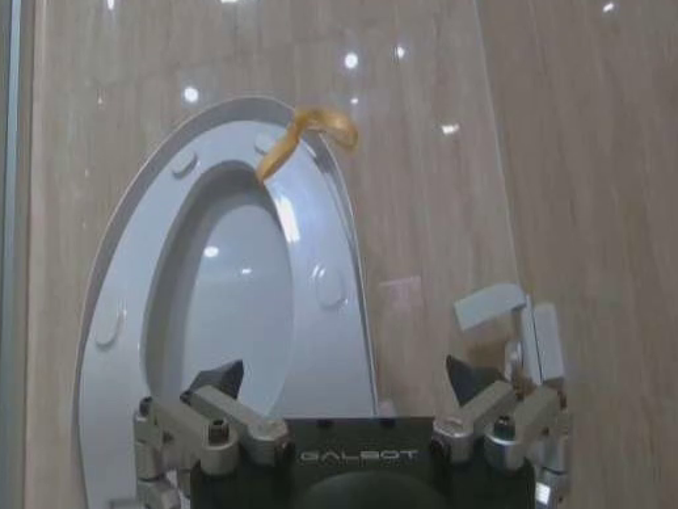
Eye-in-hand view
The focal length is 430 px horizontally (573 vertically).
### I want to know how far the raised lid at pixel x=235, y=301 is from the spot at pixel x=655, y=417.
Approximately 51.6 centimetres

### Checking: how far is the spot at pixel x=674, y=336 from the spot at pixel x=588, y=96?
Approximately 23.5 centimetres

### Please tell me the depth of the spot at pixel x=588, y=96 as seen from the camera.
Approximately 52.6 centimetres

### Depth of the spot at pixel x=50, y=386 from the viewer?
Approximately 89.6 centimetres

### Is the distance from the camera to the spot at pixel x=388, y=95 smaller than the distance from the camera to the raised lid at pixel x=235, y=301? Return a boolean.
False

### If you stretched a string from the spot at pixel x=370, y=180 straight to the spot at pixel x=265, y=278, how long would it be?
Approximately 37.7 centimetres

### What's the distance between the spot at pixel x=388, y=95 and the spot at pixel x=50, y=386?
Approximately 87.4 centimetres

